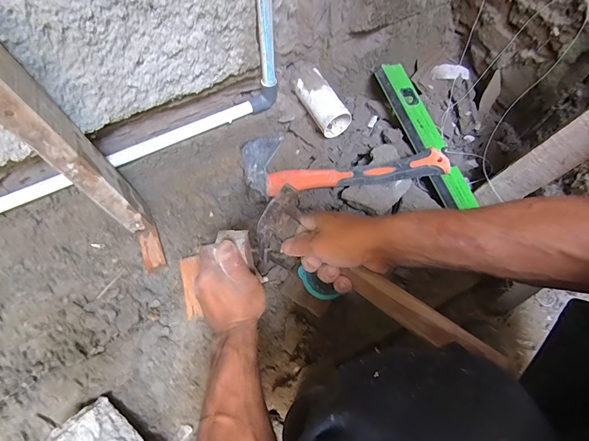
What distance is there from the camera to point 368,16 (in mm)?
572

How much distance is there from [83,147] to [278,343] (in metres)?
0.420

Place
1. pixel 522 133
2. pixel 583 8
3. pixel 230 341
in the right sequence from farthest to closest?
pixel 522 133 > pixel 583 8 > pixel 230 341

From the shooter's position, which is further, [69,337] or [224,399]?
[69,337]

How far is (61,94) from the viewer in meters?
0.435

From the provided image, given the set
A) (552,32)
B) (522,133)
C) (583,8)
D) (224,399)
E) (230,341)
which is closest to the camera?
(224,399)

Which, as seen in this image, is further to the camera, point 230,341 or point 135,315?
point 135,315

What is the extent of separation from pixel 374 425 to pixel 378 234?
19.9cm

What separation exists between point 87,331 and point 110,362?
0.085 metres

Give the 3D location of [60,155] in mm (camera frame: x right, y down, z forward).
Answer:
(-304, -85, 425)

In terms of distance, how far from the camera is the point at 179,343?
548 millimetres

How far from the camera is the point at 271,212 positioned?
0.437 metres

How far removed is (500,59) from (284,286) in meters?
0.628

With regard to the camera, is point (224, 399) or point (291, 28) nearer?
point (224, 399)

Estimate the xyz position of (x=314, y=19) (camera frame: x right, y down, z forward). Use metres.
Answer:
(0.035, -0.339, 0.552)

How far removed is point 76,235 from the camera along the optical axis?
0.641 metres

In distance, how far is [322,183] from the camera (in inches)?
24.00

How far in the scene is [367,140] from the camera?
2.241 ft

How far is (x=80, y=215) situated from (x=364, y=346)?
58.2 cm

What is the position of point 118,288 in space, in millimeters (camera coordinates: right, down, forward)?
(-320, 124, 596)

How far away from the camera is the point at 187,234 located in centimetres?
65.1

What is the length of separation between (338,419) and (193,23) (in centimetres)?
48.1

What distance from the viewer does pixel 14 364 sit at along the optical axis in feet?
1.811
